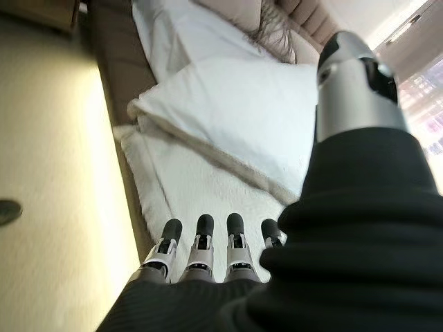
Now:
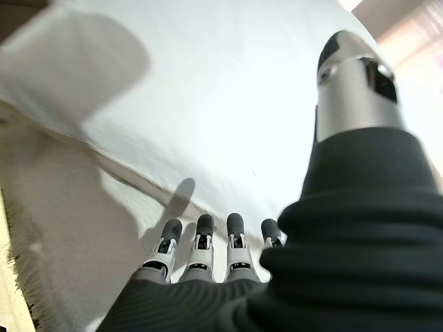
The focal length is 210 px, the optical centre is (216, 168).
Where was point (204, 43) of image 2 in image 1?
[264, 99]
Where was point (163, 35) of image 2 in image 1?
[243, 94]
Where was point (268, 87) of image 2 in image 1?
[299, 124]
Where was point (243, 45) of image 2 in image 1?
[284, 102]
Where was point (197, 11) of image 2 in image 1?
[257, 82]
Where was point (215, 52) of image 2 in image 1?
[270, 104]
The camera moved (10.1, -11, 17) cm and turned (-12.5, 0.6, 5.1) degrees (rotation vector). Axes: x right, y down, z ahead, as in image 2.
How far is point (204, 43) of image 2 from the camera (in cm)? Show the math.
Match in image 1: (264, 99)
Lens distortion: small
With the camera's turn undone = (264, 99) rotated by (12.5, -0.6, -5.1) degrees = (258, 39)
Parallax in x = 258 - 204 = 54 px
Pixels from centre = 258 - 216 = 42 px
Depth = (focal length * move right - pixels from centre * move ahead) / parallax = (210 * 10.1 - 42 * 17) / 54 = (2121 - 714) / 54 = 1407 / 54 = 26.1 cm
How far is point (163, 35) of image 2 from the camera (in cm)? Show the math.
Match in image 1: (243, 94)
Lens distortion: small
With the camera's turn undone = (243, 94) rotated by (12.5, -0.6, -5.1) degrees = (234, 35)
Parallax in x = 234 - 163 = 71 px
Pixels from centre = 234 - 216 = 18 px
Depth = (focal length * move right - pixels from centre * move ahead) / parallax = (210 * 10.1 - 18 * 17) / 71 = (2121 - 306) / 71 = 1815 / 71 = 25.6 cm
